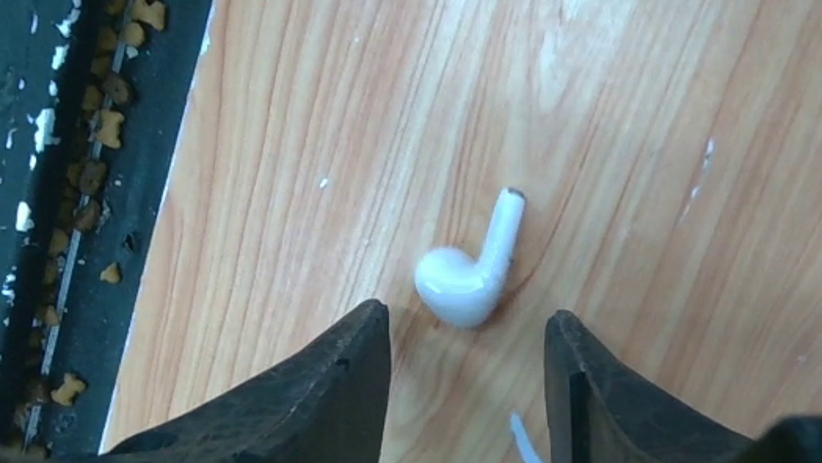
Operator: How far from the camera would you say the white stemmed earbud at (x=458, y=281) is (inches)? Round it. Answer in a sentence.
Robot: It's 6 inches away.
